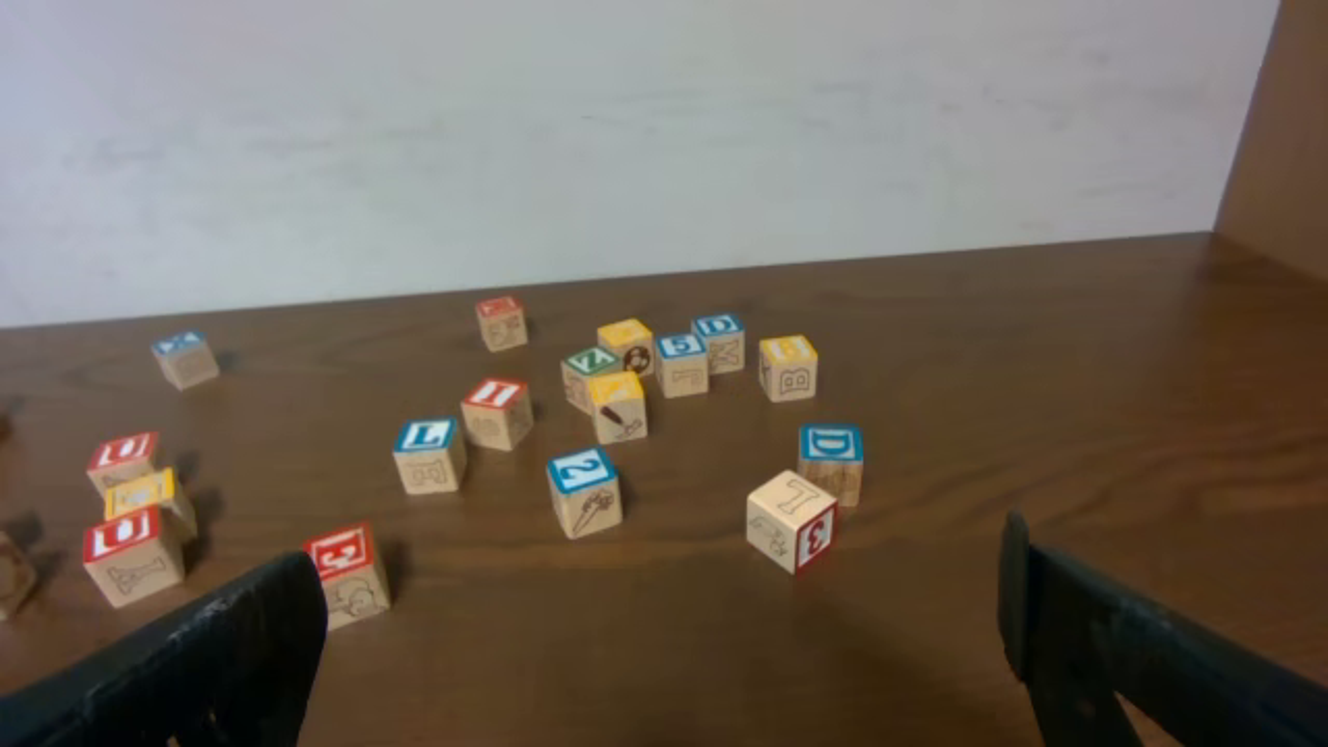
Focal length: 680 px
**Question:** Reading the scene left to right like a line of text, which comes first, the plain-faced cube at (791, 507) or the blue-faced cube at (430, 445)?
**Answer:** The blue-faced cube.

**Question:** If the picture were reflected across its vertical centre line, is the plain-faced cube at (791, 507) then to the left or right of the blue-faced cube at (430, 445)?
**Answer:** Left.

